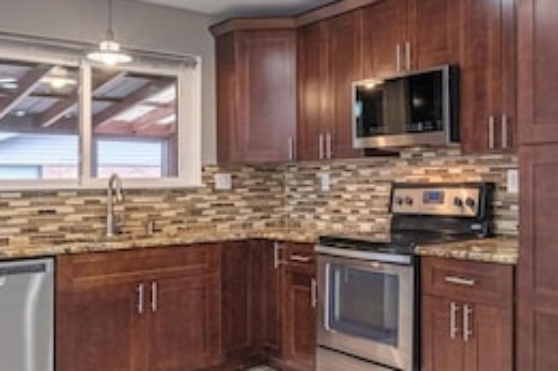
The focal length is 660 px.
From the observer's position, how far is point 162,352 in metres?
4.22

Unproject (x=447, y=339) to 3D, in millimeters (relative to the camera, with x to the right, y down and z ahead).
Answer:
(831, 760, 3110)

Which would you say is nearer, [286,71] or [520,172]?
[520,172]

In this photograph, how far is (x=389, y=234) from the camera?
414 centimetres

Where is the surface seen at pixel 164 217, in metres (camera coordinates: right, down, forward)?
(-0.77, 0.23, 4.86)

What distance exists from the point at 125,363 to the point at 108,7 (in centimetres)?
231

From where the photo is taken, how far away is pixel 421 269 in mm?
3264

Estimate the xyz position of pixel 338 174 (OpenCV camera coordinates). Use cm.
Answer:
(45, -8, 481)

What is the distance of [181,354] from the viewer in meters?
4.29

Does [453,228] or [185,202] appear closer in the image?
[453,228]

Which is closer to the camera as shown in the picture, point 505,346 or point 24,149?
point 505,346

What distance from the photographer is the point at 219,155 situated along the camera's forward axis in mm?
5054

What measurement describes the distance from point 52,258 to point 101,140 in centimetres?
110

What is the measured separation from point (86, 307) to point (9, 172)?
102 centimetres

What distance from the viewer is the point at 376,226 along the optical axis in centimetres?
441

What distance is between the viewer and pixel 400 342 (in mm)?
3337

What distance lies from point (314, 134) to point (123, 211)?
4.54ft

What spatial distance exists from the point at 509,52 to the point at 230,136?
2.34 m

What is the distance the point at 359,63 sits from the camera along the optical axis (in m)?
4.13

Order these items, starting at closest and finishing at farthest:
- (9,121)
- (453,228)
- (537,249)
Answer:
(537,249) < (453,228) < (9,121)

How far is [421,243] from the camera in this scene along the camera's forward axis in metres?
3.38

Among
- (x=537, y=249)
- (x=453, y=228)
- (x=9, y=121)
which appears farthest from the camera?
(x=9, y=121)

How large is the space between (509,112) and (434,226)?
39.1 inches
